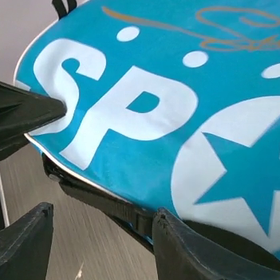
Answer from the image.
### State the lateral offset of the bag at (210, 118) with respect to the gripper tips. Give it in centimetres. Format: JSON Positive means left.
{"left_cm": -7.4}

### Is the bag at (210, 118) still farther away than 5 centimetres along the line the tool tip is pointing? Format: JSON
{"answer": true}

